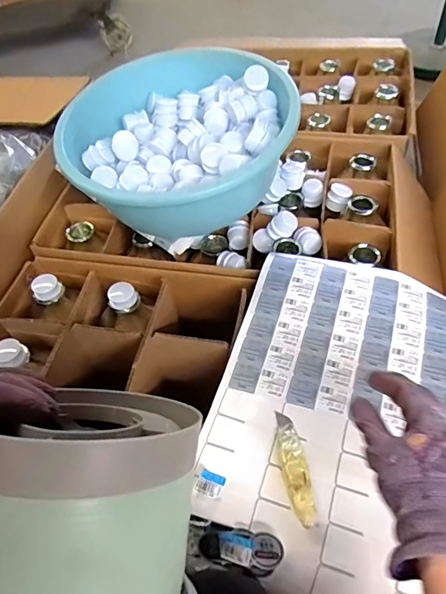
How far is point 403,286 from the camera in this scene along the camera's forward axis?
24.42 inches

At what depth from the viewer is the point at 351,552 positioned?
1.420ft

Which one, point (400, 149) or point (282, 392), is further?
point (400, 149)

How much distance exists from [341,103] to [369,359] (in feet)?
2.18

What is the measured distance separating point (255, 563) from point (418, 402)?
0.748ft

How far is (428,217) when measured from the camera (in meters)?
0.86

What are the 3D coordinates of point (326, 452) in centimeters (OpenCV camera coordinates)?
(11.4, 17.1, 49.1)

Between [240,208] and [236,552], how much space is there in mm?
466

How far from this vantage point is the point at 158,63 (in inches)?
29.99

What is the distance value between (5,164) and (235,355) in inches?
20.45

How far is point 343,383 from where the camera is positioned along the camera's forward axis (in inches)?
21.27

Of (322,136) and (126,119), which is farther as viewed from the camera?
(322,136)

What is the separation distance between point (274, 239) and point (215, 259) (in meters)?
0.10

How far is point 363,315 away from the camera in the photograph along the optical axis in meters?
0.59

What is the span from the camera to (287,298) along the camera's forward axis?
0.61 metres

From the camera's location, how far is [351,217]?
30.05 inches

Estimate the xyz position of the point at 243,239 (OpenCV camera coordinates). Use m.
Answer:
(0.034, -0.096, 0.736)

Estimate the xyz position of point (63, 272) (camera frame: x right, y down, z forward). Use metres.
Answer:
(-0.260, -0.040, 0.728)

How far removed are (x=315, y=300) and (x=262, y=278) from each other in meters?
0.08

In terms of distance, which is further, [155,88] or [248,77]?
[155,88]

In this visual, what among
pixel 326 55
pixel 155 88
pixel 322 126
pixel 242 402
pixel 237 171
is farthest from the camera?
pixel 326 55

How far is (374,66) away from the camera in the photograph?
1042 millimetres

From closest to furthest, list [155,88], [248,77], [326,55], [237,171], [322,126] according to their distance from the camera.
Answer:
1. [237,171]
2. [248,77]
3. [155,88]
4. [322,126]
5. [326,55]
